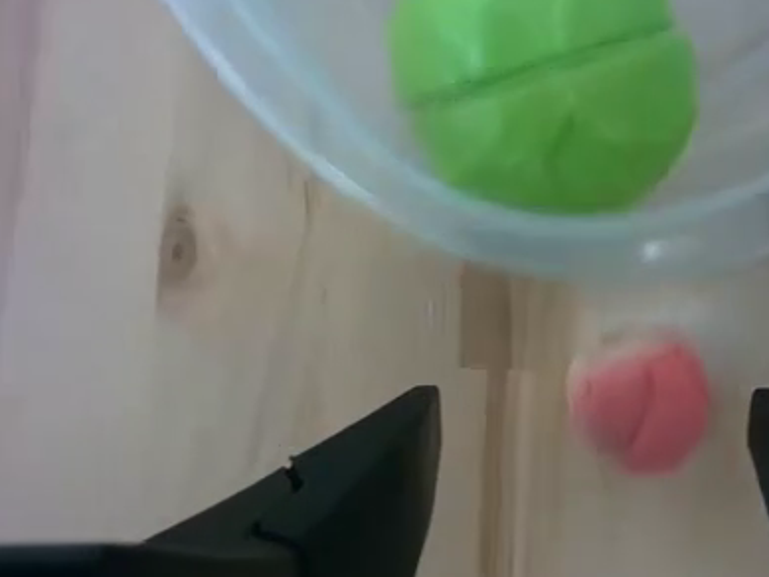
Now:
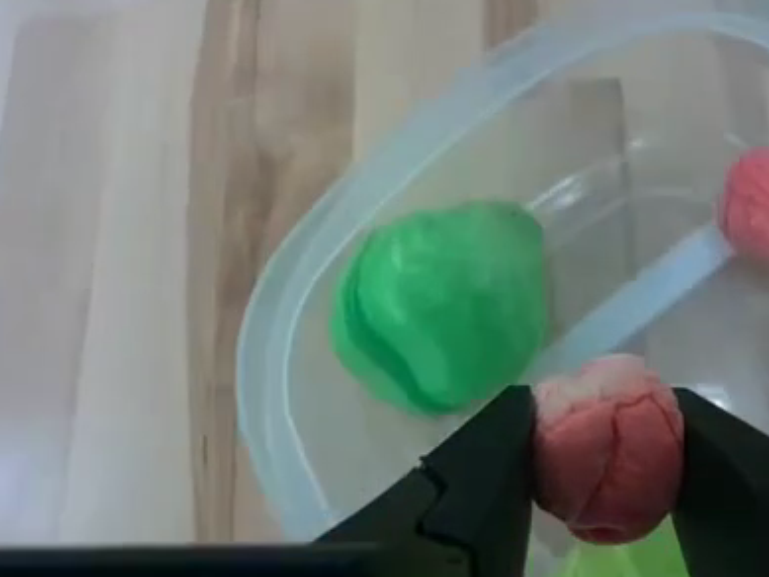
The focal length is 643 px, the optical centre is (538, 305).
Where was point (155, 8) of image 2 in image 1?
out of view
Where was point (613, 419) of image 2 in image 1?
moved
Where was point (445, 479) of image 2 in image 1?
on the gripper
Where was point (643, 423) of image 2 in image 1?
moved
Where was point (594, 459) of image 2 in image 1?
moved
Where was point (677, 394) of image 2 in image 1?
on the gripper
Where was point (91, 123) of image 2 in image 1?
out of view
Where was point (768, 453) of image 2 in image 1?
on the gripper
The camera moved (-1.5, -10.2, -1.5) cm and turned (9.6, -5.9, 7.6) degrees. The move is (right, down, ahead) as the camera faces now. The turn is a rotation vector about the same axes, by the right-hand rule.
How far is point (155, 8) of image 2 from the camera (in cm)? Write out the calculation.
Same point in image 1: out of view, so can't triangulate
Depth ≈ 25.1 cm
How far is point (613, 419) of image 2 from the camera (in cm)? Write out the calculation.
Same point in image 1: it moved, so can't triangulate
Depth ≈ 8.8 cm
